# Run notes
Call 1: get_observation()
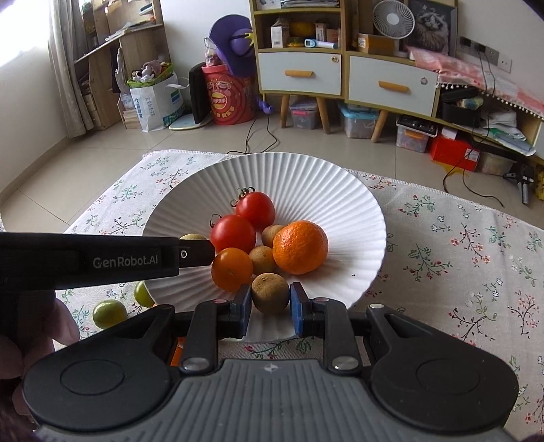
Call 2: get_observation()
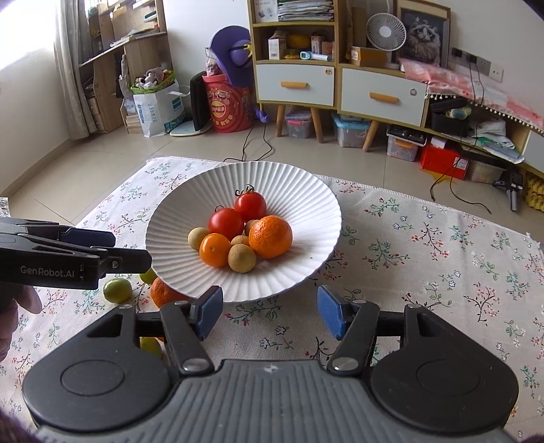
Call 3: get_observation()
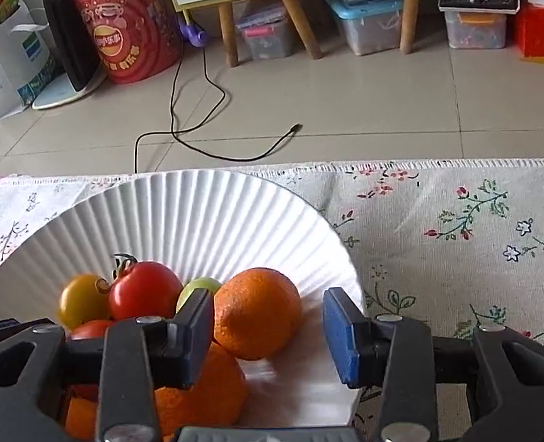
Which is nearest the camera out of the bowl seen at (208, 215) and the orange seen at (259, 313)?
The orange.
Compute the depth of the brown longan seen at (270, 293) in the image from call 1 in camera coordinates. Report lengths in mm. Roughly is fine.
Approx. 124 millimetres.
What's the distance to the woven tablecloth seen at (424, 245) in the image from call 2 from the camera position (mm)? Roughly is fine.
Approx. 262 millimetres.
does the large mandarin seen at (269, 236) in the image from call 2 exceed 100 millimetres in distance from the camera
Yes.
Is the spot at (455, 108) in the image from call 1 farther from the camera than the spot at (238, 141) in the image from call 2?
No.
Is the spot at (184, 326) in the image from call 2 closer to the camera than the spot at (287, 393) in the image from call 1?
No.
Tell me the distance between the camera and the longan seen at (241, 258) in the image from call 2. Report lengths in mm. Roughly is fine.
Approx. 220 millimetres.
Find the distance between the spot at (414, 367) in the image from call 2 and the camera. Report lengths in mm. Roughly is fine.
Approx. 50 millimetres.
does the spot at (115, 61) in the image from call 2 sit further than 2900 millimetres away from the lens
No.
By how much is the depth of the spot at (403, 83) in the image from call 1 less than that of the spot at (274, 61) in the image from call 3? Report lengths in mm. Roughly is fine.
378 millimetres.
